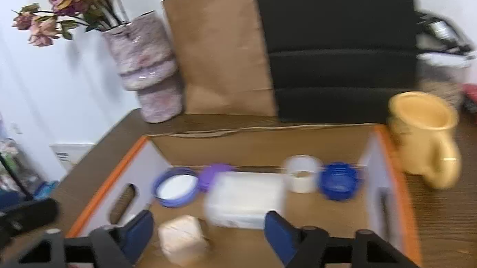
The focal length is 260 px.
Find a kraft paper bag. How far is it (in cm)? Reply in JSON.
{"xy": [213, 19], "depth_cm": 42.8}
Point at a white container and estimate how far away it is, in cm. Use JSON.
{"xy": [239, 201], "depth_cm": 27.7}
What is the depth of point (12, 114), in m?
1.20
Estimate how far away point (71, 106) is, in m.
0.89
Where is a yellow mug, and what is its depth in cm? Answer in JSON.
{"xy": [426, 160], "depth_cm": 23.6}
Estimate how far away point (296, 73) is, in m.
0.39
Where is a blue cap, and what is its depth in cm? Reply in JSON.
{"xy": [340, 180], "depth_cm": 27.5}
